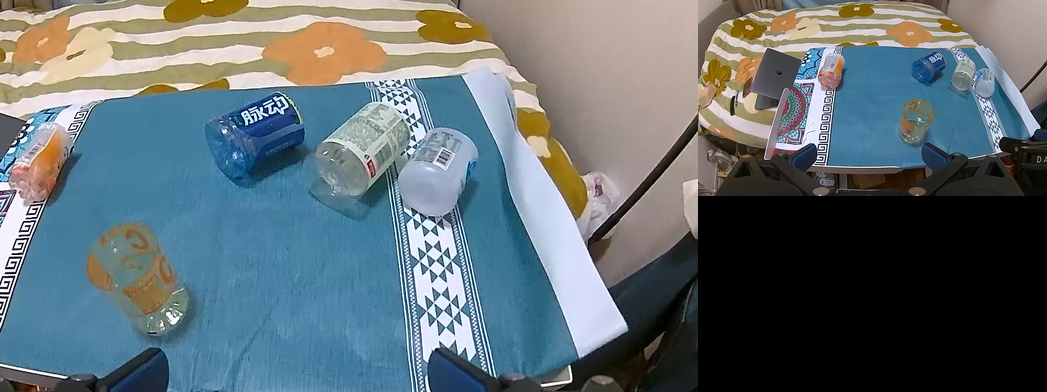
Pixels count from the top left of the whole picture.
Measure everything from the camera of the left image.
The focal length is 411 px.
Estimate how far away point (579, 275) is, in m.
0.27
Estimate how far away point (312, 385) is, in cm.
30.0
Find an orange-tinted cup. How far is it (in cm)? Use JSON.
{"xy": [39, 166], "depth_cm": 39.0}
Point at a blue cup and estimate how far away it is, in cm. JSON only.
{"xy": [256, 135], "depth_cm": 37.9}
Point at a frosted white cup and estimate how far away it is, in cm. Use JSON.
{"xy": [439, 171], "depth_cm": 33.8}
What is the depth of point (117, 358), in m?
0.32
